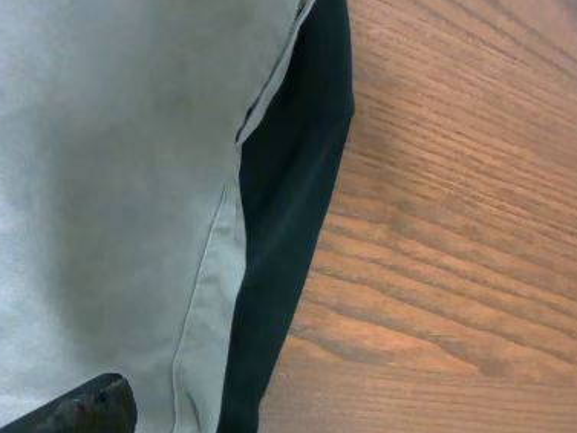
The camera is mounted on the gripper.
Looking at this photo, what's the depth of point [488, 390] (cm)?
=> 26.1cm
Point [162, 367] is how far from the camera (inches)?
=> 7.4in
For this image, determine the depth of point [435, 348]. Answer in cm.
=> 25.5cm
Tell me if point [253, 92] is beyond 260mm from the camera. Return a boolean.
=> false
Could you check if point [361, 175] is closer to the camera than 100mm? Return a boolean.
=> false
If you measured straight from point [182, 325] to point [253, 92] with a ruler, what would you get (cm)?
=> 9.4cm
